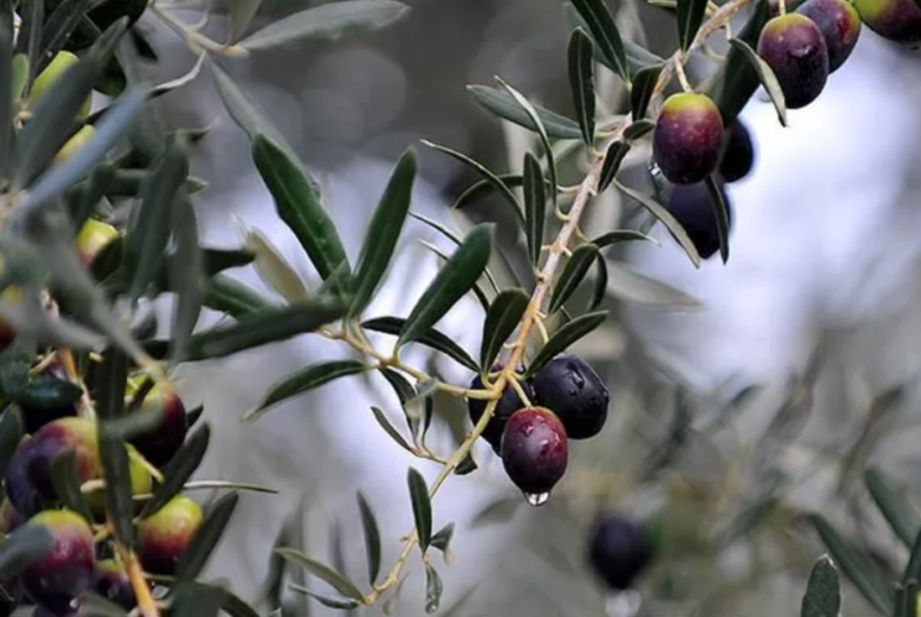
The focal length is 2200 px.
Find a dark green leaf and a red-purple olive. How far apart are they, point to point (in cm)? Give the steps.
Dark green leaf: at (383, 231), depth ~ 48.4 cm
Red-purple olive: at (796, 57), depth ~ 52.4 cm
Offset in the image plane ~ 10.6 cm
Depth offset = 52.4 - 48.4 = 4.0 cm
Total distance = sqrt(offset in the image plane**2 + depth offset**2) = sqrt(10.6**2 + 4.0**2) = 11.3 cm
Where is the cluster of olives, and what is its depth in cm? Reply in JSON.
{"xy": [544, 422], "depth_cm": 50.7}
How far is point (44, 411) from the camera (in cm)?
46.4
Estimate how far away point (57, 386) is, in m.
0.459
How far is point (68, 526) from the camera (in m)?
0.445
